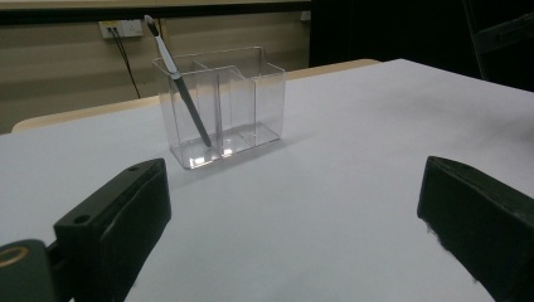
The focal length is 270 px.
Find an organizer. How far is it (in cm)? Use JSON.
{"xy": [234, 83], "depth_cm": 26.6}
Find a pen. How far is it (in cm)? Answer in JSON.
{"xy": [168, 59], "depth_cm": 22.3}
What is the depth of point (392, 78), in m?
0.56
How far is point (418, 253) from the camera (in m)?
0.21
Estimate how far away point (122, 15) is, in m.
0.92
